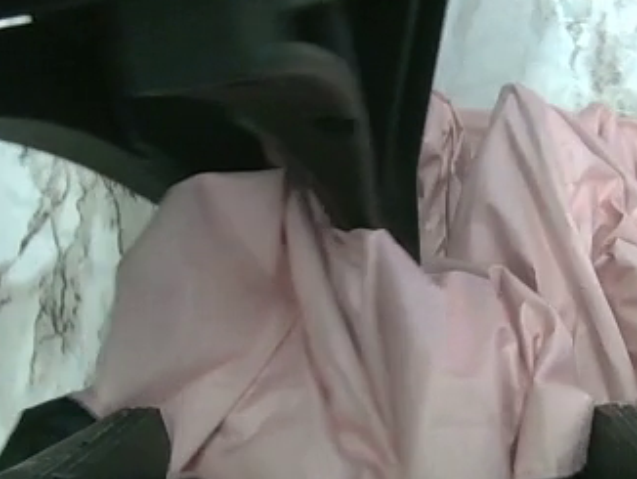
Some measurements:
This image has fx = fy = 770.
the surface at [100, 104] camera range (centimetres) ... 14.1
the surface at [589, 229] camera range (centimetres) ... 17.9
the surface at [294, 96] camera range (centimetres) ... 12.6
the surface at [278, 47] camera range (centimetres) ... 10.1
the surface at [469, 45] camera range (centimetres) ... 22.8
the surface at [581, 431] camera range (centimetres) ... 13.8
